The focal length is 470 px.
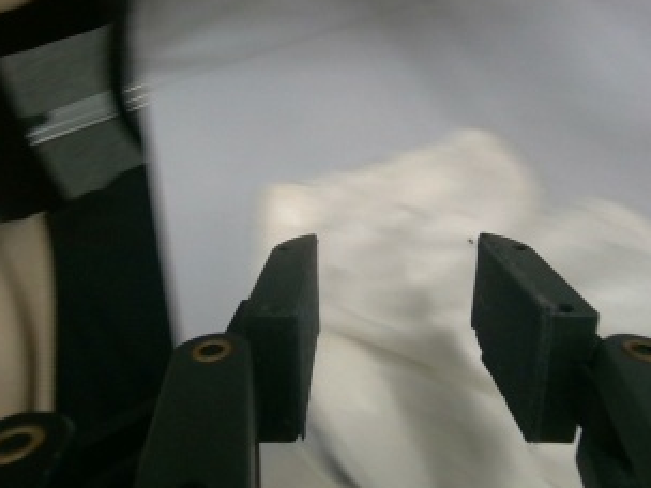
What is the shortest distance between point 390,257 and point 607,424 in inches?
4.06

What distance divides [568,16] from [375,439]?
0.649ft

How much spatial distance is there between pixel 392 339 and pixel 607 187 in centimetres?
9.5

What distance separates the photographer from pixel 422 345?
0.147m

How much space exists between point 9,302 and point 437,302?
8.91 inches

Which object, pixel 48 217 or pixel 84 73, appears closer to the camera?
pixel 48 217

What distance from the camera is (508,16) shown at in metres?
0.208

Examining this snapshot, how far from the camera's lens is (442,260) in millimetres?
159

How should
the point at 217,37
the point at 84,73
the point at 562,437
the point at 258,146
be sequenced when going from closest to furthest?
the point at 562,437 < the point at 258,146 < the point at 217,37 < the point at 84,73

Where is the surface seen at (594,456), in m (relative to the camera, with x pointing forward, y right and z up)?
(0.066, 0.040, -0.032)

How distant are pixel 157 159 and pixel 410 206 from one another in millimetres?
110

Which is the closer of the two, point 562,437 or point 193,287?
point 562,437

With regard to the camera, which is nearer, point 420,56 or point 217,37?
point 420,56

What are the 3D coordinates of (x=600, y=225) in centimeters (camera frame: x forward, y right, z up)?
(15.5, 9.5, 0.6)

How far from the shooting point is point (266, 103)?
207mm

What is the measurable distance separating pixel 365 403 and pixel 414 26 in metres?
0.169

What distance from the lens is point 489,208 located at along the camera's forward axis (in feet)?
0.542

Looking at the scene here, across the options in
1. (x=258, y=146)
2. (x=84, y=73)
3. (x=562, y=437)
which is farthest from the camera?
(x=84, y=73)

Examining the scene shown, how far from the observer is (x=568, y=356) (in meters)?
0.070

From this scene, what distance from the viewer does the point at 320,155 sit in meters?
0.189

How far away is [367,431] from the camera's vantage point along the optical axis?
0.138 metres

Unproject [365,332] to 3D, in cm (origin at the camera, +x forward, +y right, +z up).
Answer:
(15.2, 1.3, -2.9)

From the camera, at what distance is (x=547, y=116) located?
0.589 ft
